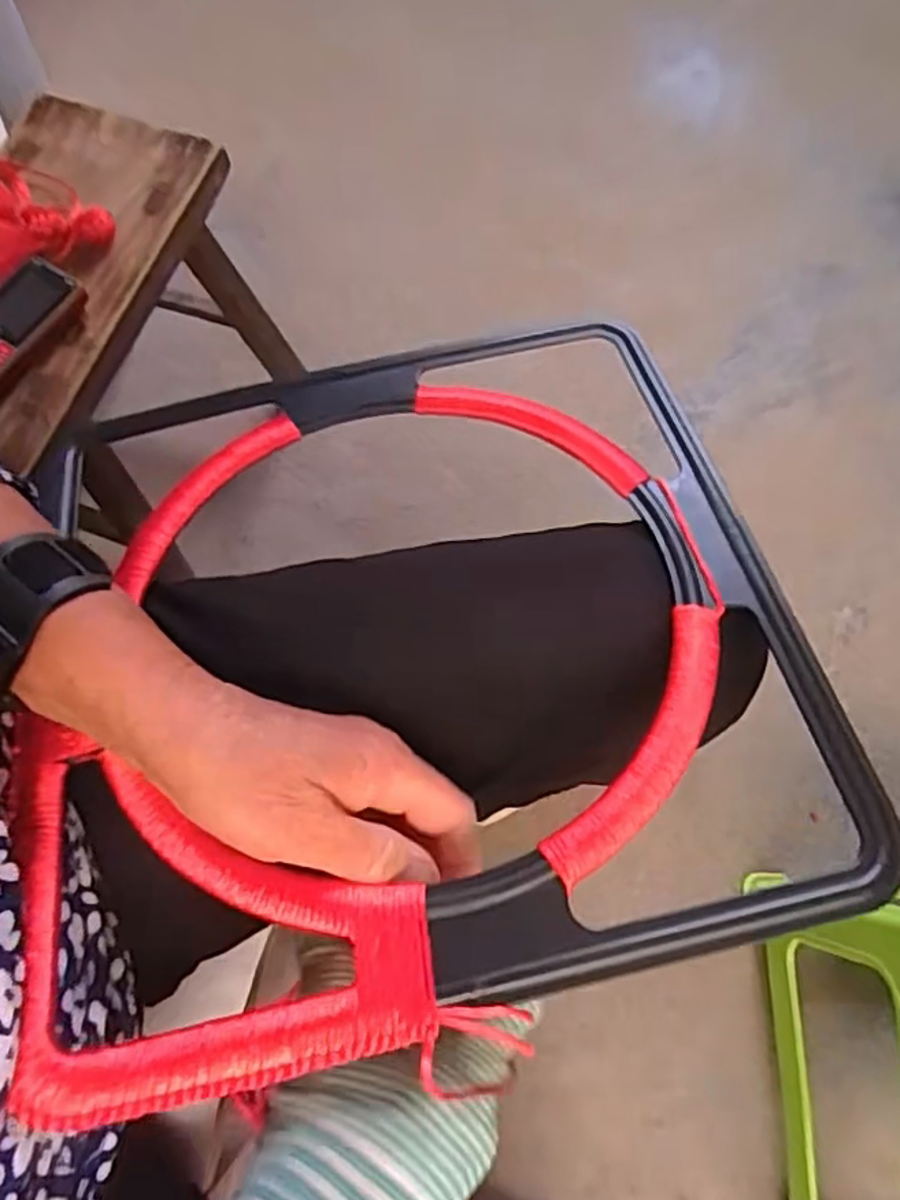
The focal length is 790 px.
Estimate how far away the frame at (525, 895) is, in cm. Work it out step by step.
Endpoints: (14, 1067), (899, 846)
Actual size: about 41.9 cm
Apparent size = sqrt((899 - 14)^2 + (1067 - 846)^2) = 912 px
Distance from the camera = focal length * actual size / apparent size = 790 * 41.9 / 912 = 36.3 cm
